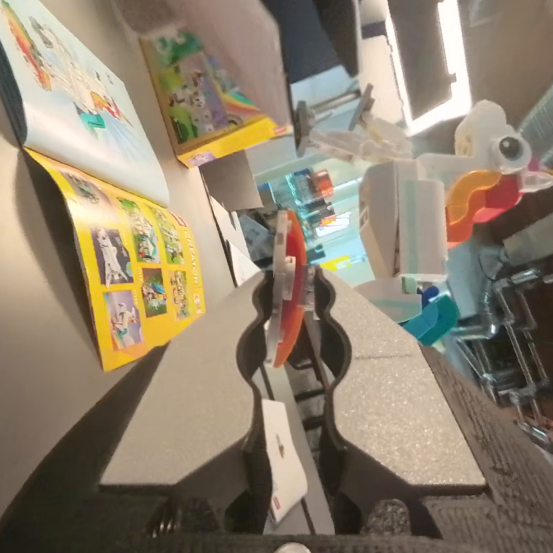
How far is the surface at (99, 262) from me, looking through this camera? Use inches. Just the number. 8.4
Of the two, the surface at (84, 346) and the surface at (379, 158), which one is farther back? surface at (84, 346)
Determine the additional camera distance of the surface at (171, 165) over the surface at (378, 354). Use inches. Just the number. 14.0
